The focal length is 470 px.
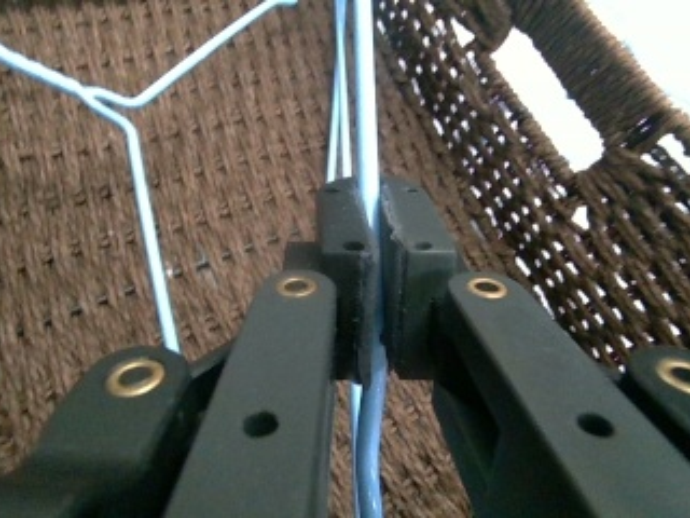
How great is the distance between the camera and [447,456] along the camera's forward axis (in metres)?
0.209

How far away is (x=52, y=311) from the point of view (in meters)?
0.184

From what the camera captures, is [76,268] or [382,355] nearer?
[382,355]

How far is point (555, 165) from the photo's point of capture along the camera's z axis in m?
0.230

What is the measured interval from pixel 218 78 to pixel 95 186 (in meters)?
0.093

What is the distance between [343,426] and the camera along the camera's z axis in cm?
20.7

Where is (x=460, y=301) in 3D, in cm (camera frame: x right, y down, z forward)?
(1.9, 0.7, 7.7)

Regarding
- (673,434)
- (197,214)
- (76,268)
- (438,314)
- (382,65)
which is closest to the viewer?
(673,434)

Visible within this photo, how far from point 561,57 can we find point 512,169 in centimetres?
5.7

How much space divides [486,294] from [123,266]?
0.170m

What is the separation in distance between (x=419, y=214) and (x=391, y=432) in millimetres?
137

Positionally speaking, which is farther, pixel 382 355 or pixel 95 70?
pixel 95 70

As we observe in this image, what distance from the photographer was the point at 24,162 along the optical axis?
0.205m

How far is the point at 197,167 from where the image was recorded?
9.11 inches

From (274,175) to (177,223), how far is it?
56mm

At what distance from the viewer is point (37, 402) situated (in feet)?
0.560

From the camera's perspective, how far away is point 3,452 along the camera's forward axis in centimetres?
16.1

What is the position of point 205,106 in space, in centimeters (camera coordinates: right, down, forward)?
(-7.4, -8.1, 24.8)

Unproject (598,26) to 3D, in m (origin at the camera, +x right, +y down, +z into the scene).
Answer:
(0.107, -0.098, 0.198)

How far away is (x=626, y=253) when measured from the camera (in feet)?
0.694

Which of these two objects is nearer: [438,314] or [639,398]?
[639,398]

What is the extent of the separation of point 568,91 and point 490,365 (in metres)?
0.193

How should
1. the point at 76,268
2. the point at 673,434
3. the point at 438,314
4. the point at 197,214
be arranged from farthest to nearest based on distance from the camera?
the point at 197,214, the point at 76,268, the point at 438,314, the point at 673,434
